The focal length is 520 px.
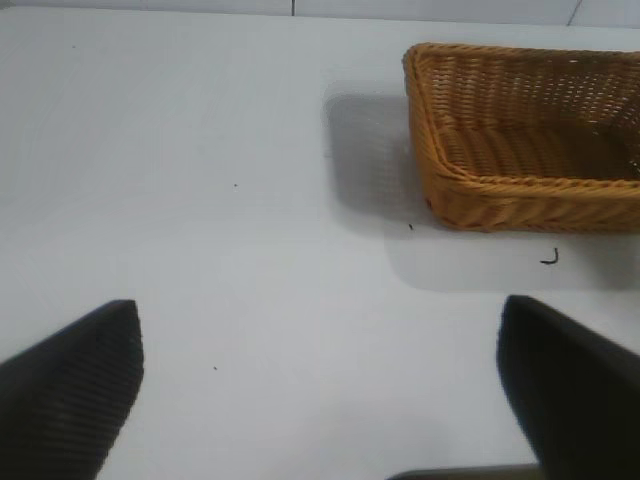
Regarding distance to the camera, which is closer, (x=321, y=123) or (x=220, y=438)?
(x=220, y=438)

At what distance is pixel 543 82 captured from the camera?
1.732 ft

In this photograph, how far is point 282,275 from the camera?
1.415ft

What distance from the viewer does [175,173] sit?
494 mm

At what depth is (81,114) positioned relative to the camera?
53.7 cm

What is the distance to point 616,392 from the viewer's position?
81mm

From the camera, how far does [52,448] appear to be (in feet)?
0.283

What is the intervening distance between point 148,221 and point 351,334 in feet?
0.670

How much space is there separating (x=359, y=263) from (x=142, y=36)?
0.410 metres

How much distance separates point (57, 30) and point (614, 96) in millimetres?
636

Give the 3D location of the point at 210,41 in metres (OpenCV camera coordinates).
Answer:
(-0.142, -0.227, 0.638)

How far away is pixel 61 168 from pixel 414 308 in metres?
0.348

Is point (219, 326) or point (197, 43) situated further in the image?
point (197, 43)

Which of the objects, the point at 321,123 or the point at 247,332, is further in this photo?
the point at 321,123

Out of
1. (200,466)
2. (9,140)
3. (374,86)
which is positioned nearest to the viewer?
(200,466)

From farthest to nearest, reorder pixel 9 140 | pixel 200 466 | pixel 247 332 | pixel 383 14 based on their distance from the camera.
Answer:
pixel 383 14 > pixel 9 140 > pixel 247 332 > pixel 200 466

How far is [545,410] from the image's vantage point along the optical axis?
0.104m

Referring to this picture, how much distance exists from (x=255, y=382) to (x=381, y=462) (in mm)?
102

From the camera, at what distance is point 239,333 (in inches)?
15.53

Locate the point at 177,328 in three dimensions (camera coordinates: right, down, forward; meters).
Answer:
(-0.113, 0.077, 0.392)

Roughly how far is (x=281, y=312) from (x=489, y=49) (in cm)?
32.7

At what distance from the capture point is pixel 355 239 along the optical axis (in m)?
0.462

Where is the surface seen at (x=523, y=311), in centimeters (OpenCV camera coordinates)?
(4.2, 1.8, 11.2)
